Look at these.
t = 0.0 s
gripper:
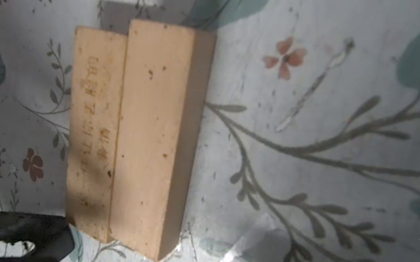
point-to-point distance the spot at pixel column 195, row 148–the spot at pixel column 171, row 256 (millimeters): 45
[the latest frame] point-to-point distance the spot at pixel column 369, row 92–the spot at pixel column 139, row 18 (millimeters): 79
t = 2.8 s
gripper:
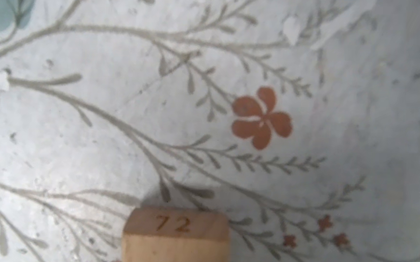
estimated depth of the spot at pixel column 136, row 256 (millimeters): 72
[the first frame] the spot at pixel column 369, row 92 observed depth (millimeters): 92
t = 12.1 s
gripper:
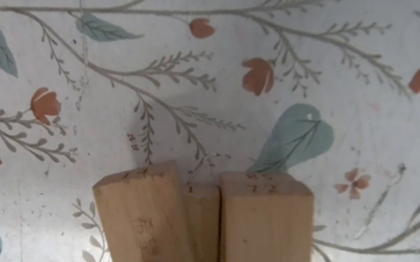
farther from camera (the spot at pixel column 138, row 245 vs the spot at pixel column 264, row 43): spot at pixel column 264, row 43
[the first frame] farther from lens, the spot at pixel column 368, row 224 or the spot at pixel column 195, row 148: spot at pixel column 195, row 148
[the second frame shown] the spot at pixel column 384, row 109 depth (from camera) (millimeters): 83
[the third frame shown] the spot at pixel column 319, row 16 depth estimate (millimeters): 116
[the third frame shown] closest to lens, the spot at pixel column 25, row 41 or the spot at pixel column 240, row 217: spot at pixel column 240, row 217
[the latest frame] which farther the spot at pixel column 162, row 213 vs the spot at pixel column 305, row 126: spot at pixel column 305, row 126
